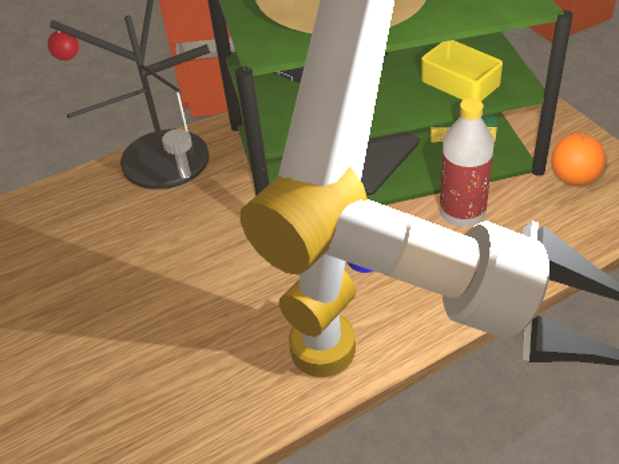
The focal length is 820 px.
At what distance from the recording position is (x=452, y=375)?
184.9 centimetres

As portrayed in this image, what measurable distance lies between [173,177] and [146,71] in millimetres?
164

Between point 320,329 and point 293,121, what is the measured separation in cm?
40.0

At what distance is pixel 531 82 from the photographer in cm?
117.5

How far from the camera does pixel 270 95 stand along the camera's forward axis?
1.191 meters

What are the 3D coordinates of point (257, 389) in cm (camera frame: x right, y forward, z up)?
(-6.3, 100.5, -19.3)

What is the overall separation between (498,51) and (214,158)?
1.552ft

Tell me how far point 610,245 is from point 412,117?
0.335 m

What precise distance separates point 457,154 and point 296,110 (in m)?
0.547

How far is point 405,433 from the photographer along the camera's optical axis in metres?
1.752

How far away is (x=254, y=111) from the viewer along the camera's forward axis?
3.404 ft

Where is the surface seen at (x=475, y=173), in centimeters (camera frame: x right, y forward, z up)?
(22.6, 110.2, 8.0)

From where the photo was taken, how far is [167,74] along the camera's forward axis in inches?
109.48

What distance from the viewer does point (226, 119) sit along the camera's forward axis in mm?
1392

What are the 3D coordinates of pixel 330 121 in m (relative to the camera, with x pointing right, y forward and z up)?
(0.015, 0.565, 0.076)

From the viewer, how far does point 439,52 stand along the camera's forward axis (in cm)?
119.5

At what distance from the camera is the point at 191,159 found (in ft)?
4.272
